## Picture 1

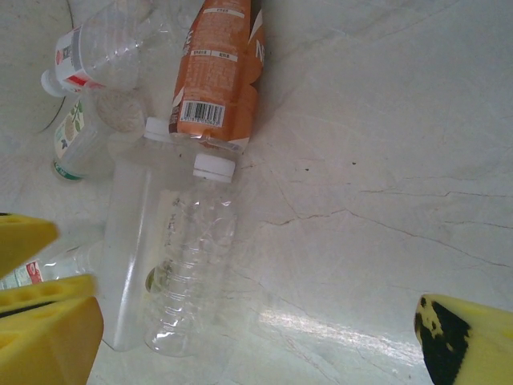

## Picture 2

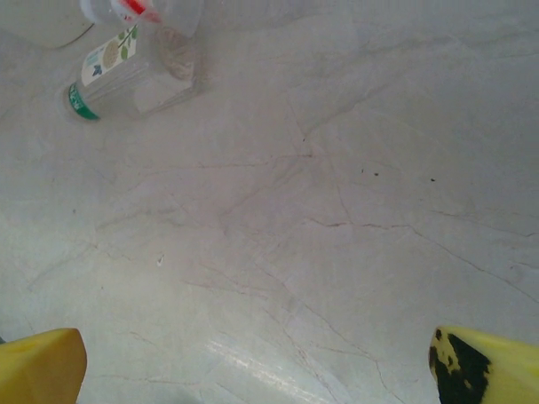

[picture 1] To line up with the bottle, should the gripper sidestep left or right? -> Left.
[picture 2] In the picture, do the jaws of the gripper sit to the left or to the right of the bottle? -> Right.
